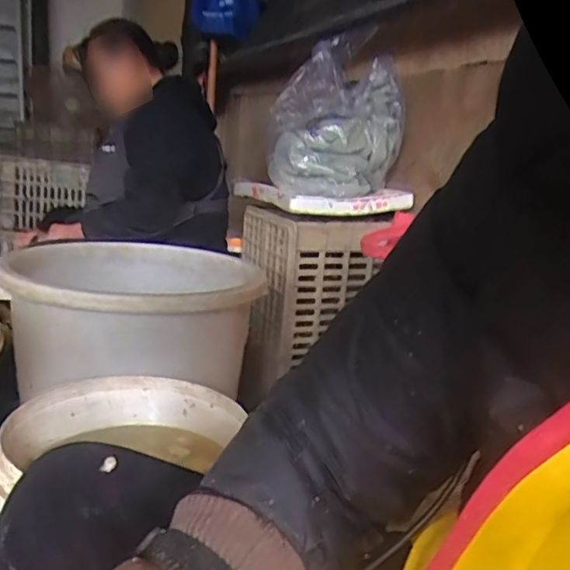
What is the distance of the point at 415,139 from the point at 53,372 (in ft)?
3.055

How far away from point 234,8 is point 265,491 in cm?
217.4

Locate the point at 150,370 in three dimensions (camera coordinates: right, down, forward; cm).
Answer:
(-22.1, 13.9, 94.8)

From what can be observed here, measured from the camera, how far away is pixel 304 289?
1.323m

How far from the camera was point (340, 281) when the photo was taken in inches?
53.34

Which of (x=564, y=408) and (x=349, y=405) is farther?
(x=349, y=405)

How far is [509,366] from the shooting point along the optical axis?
20.1 cm

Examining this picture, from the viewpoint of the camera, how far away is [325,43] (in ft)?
4.660

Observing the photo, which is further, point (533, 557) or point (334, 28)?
point (334, 28)

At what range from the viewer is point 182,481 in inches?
18.12

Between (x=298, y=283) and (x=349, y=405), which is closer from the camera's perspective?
(x=349, y=405)

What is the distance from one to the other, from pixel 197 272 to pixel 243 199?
399 millimetres

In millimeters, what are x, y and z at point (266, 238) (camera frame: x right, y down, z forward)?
(-44, -112, 1405)

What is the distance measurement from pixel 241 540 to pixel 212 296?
0.633 m

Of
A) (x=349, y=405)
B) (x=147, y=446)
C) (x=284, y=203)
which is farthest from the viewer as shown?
(x=284, y=203)

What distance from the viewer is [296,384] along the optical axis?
34.5 cm

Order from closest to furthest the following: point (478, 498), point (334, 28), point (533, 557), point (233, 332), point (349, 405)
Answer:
1. point (533, 557)
2. point (478, 498)
3. point (349, 405)
4. point (233, 332)
5. point (334, 28)

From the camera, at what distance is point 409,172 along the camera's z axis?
4.575ft

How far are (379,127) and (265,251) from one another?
0.400 metres

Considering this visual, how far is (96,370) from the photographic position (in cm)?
93.7

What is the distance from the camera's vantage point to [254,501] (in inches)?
12.21

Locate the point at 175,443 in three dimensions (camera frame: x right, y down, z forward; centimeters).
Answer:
(-16.0, 23.2, 84.8)

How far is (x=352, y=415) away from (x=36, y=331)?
77.2 cm
